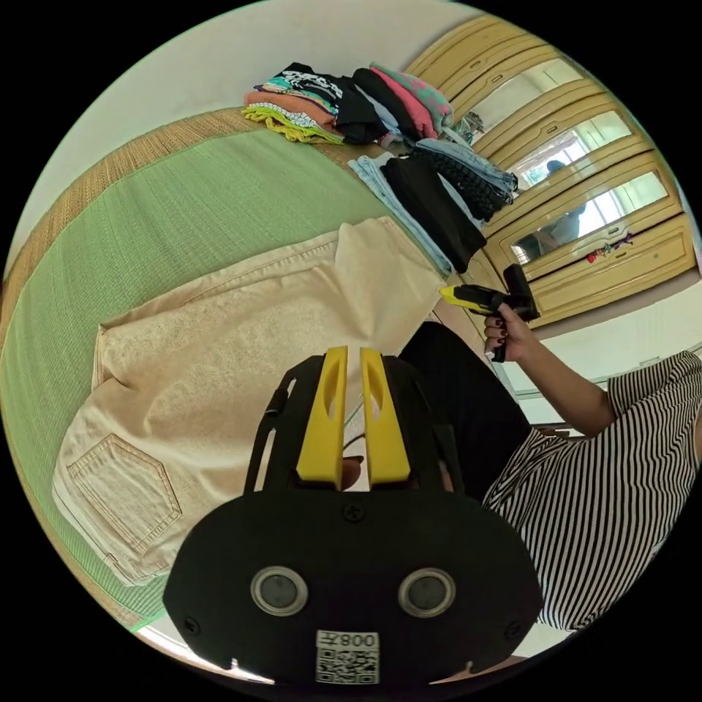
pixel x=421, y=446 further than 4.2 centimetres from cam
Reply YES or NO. YES
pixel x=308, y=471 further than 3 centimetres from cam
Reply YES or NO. YES
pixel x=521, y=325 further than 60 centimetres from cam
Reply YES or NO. NO
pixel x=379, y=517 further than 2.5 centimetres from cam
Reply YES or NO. YES
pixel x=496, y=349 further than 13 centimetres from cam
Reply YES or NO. YES
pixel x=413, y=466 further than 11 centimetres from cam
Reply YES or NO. NO
